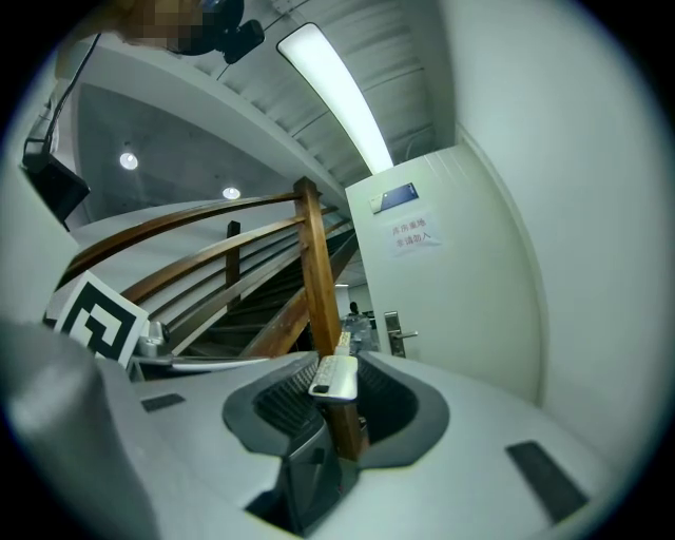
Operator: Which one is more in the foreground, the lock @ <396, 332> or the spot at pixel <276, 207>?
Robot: the lock @ <396, 332>
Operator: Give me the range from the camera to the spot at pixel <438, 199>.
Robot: 29.1 in
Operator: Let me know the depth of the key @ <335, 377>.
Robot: 3.5 in
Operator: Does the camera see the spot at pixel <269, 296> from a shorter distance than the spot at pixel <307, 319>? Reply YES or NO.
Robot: NO
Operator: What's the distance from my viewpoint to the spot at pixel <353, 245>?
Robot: 83.7 in
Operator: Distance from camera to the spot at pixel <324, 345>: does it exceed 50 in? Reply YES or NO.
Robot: NO
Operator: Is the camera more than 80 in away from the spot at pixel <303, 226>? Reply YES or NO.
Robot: NO
